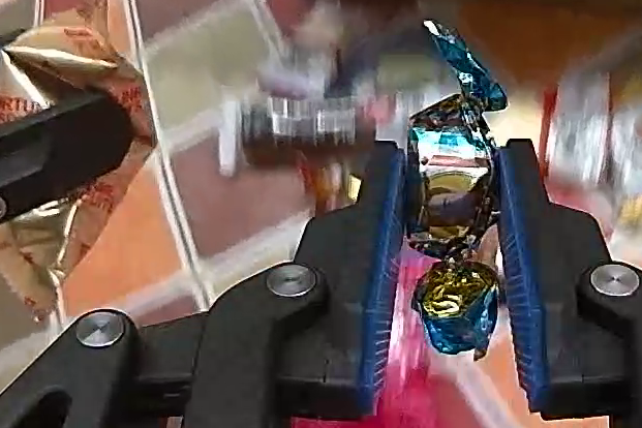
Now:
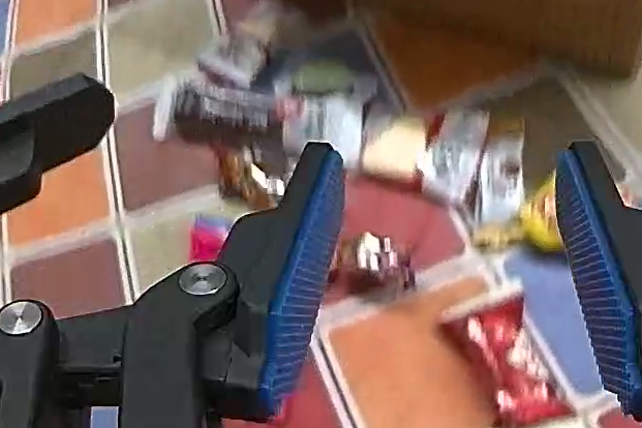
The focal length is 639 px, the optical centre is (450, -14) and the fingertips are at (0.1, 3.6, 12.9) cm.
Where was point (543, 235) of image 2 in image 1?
out of view
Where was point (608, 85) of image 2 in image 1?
out of view
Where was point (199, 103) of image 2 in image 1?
[269, 125]
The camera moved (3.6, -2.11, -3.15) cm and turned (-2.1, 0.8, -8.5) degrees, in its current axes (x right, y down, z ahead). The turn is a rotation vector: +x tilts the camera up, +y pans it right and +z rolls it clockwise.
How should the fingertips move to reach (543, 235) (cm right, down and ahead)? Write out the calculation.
In image 1: out of view, so can't triangulate
Depth: about 23.3 cm
Right of the camera: about 3.6 cm
Down from the camera: about 9.7 cm
Offset = (right, down, depth) - fingertips = (3.6, 9.7, 23.3) - (0.1, 3.6, 12.9) = (3.5, 6.1, 10.4) cm
If I closed now, would that point be between the fingertips? no
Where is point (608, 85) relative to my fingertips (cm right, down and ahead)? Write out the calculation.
In image 1: out of view, so can't triangulate
Depth: about 29.8 cm
Right of the camera: about 7.6 cm
Down from the camera: about 4.8 cm
Offset = (right, down, depth) - fingertips = (7.6, 4.8, 29.8) - (0.1, 3.6, 12.9) = (7.5, 1.2, 16.9) cm
If I closed now, would that point be between the fingertips? no
